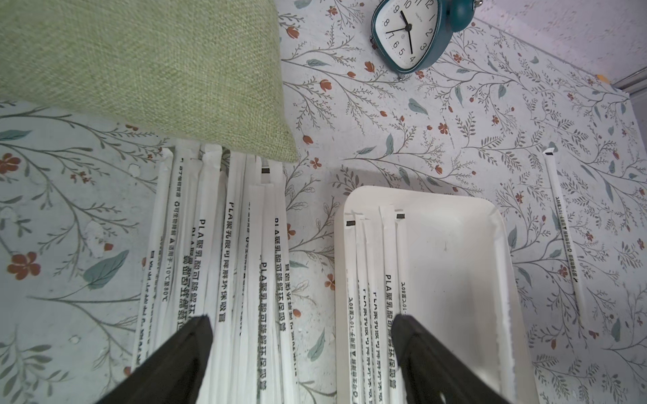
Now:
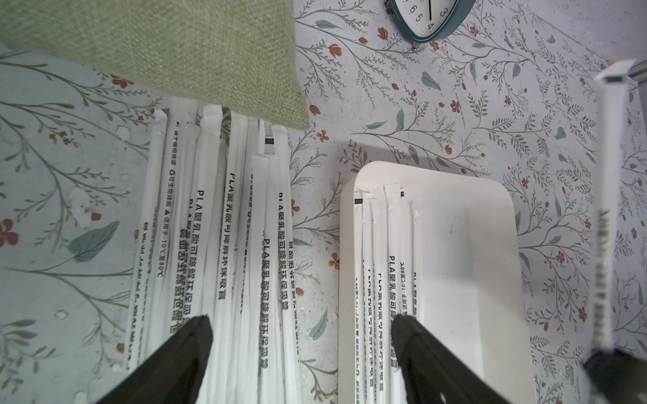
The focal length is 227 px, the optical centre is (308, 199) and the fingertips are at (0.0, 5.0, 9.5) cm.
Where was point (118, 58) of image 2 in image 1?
[131, 113]
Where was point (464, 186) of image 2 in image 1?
[454, 205]
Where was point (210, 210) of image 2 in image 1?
[210, 237]
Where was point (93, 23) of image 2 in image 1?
[111, 88]
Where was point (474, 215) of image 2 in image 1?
[467, 232]
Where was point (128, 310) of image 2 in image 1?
[135, 334]
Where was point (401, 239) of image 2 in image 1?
[399, 258]
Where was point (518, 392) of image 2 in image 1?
out of view
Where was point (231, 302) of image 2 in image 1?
[230, 324]
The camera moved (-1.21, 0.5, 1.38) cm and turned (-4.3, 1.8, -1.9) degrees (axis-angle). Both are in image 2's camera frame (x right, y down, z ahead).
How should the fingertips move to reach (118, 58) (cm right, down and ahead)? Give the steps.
Match in image 1: (131, 113)
Lens distortion: small
Corrected for the turn = (131, 113) rotated by (4.3, -1.8, 1.9) degrees = (116, 84)
Disparity in y = 84 - 58 = 26 px
Pixels from centre = 84 - 199 = -115 px
Depth = (focal length * move down - pixels from centre * move ahead) / disparity = (227 * 0.5 - (-115) * 1.38) / 26 = (113.5 - (-158.7)) / 26 = 272.2 / 26 = 10.5 cm
Right of the camera: about -8.8 cm
Down from the camera: about -6.2 cm
Offset = (right, down, depth) - fingertips = (-8.8, -6.2, 10.5) - (0.0, 5.0, 9.5) = (-8.8, -11.2, 1.0) cm
If I closed now, would that point be between the fingertips? no
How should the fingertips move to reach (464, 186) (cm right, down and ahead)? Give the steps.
Match in image 1: (454, 205)
Lens distortion: small
Corrected for the turn = (454, 205) rotated by (4.3, -1.8, 1.9) degrees = (444, 193)
Disparity in x = 444 - 464 = -20 px
Pixels from centre = 444 - 308 = 136 px
Depth = (focal length * move right - pixels from centre * move ahead) / disparity = (227 * (-1.21) - 136 * 1.38) / (-20) = (-274.67 - 187.68) / (-20) = -462.35 / (-20) = 23.1 cm
Right of the camera = (x - centre x) * depth / focal length = (464 - 308) * 23.1 / 227 = 15.9 cm
Down from the camera = (y - centre y) * depth / focal length = (186 - 199) * 23.1 / 227 = -1.3 cm
Offset = (right, down, depth) - fingertips = (15.9, -1.3, 23.1) - (0.0, 5.0, 9.5) = (15.9, -6.3, 13.6) cm
If I closed now, would that point be between the fingertips? no
